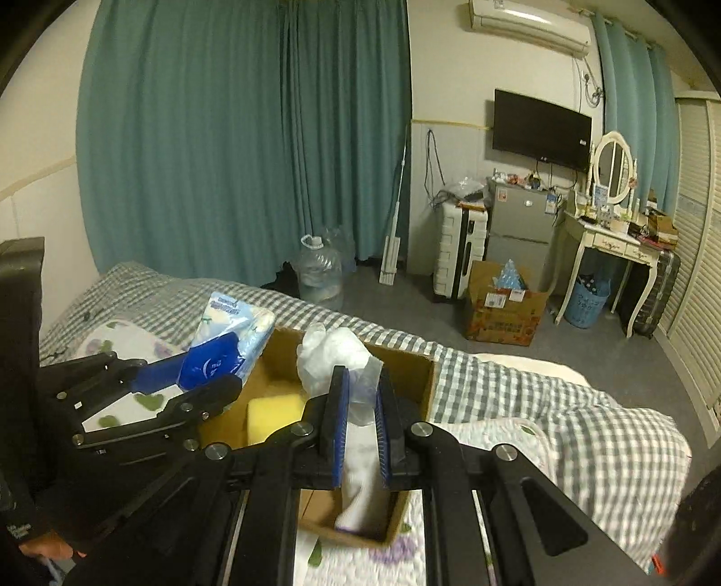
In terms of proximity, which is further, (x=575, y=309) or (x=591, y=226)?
(x=575, y=309)

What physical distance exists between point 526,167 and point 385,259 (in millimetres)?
1224

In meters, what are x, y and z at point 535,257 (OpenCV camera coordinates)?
(1.062, -0.274, 1.423)

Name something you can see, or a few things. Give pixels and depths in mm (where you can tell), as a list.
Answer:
- crumpled white plastic bag (331,356): 129 mm
- water jug (318,275)
- box (424,387)

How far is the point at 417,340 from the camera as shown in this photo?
439mm

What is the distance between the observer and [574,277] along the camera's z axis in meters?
1.328

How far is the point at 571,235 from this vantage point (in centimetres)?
135.4

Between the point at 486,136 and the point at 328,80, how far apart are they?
121.3 cm

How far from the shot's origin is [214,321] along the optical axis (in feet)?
0.537

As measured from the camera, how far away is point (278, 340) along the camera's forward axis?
0.310 metres

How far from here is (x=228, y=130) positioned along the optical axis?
4.002ft

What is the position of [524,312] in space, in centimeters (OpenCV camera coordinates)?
(85.1, 5.0, 125.5)

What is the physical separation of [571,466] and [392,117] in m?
2.071

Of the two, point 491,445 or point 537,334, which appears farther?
point 537,334

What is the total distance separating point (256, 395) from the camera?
33.6 centimetres

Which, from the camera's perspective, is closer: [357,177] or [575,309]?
[575,309]

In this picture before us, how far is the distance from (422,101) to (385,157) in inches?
20.03

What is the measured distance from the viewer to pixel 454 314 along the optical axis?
1664 mm
